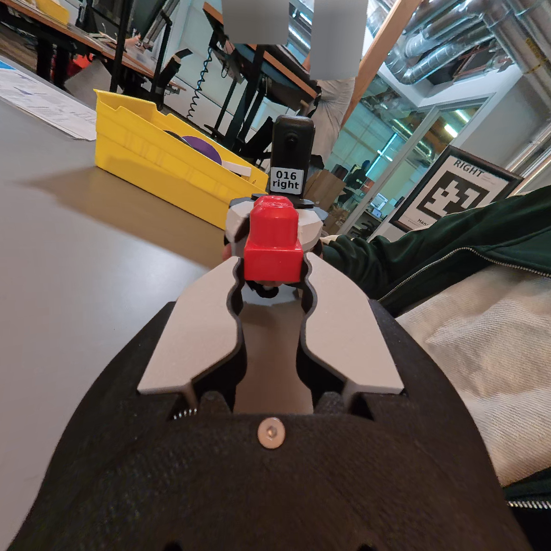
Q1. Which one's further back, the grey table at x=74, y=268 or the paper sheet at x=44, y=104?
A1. the paper sheet

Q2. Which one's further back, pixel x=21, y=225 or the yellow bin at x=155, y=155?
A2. the yellow bin at x=155, y=155

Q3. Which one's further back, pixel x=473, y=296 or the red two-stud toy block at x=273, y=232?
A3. pixel x=473, y=296

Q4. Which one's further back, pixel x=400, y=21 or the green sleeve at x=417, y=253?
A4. pixel x=400, y=21

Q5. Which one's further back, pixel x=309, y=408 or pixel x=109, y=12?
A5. pixel x=109, y=12

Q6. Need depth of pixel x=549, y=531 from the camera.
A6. roughly 15.2 cm

